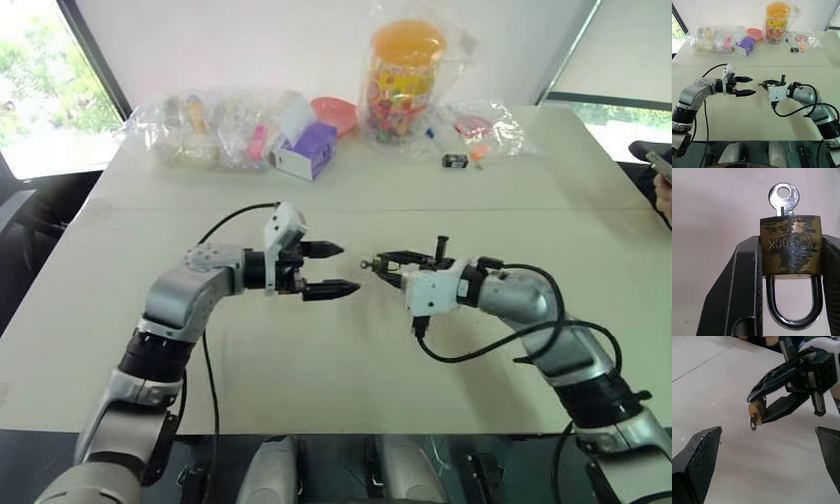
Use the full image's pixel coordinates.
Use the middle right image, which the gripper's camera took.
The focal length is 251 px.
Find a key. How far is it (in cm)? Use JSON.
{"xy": [784, 198], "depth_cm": 9.9}
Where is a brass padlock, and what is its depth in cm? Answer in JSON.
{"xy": [791, 246], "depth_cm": 8.9}
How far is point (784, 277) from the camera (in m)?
0.091
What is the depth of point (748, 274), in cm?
7.2
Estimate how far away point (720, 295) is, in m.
0.066
